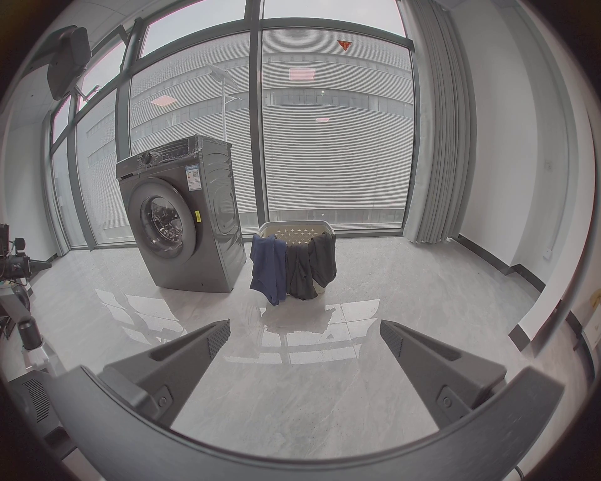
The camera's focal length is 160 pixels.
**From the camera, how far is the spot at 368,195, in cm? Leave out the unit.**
147.8

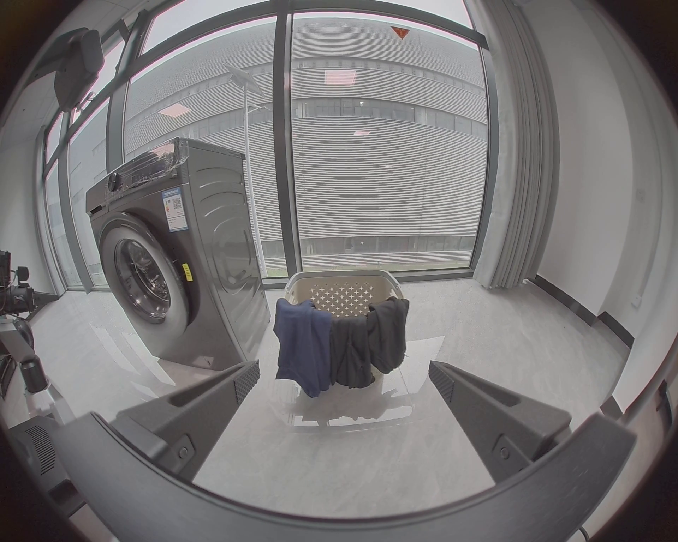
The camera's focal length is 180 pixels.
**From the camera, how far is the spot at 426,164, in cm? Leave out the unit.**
106.0

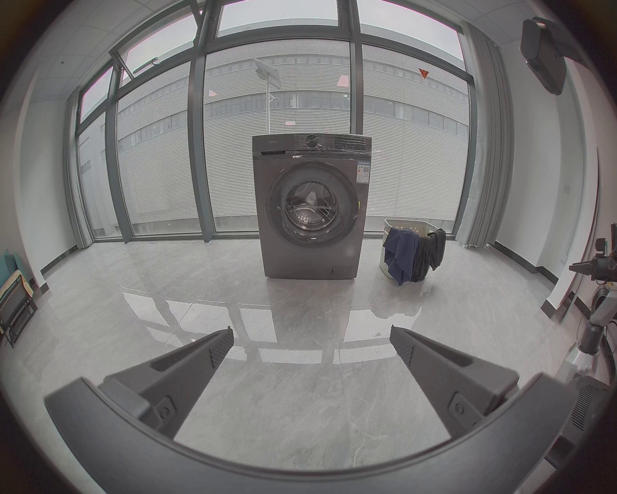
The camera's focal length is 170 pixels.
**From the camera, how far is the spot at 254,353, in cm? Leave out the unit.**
60.0

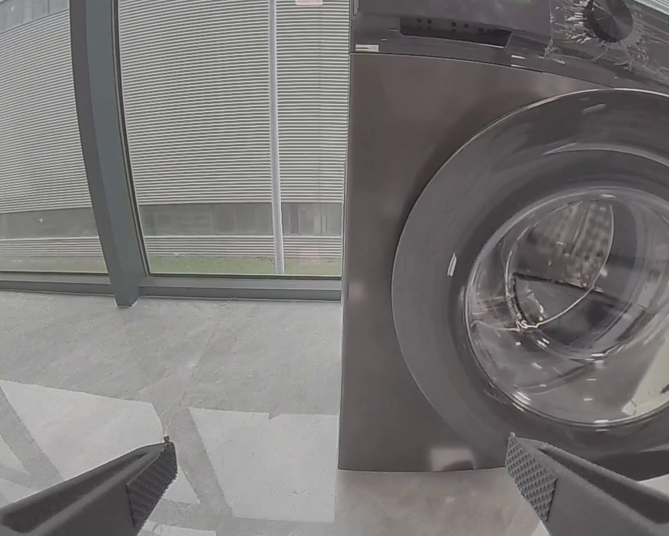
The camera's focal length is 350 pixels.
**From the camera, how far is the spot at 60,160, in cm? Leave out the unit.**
108.4

